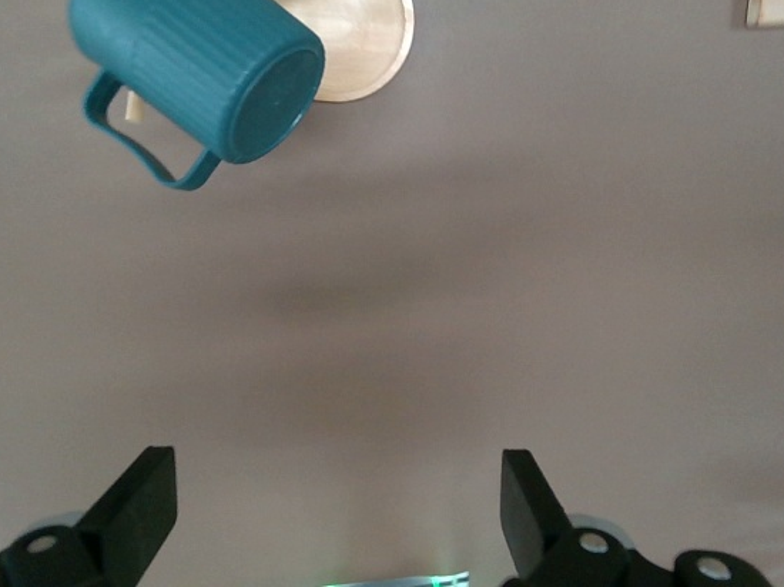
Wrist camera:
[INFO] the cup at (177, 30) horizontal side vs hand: Left.
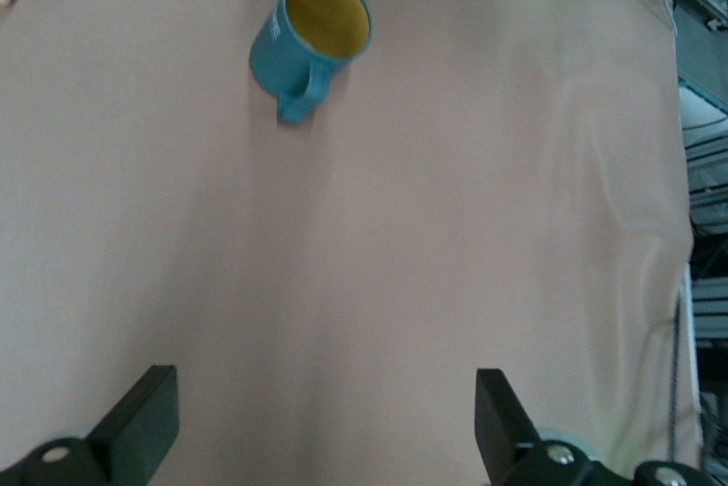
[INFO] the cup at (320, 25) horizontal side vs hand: Left.
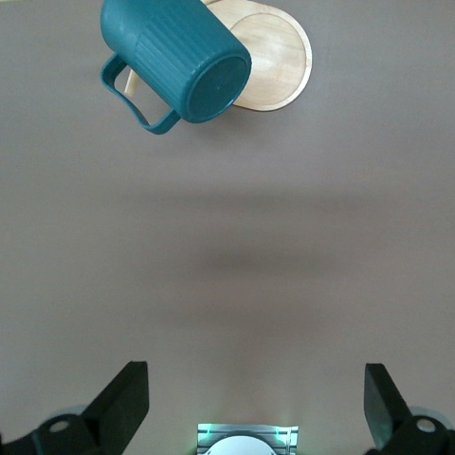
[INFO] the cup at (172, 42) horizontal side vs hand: Left.
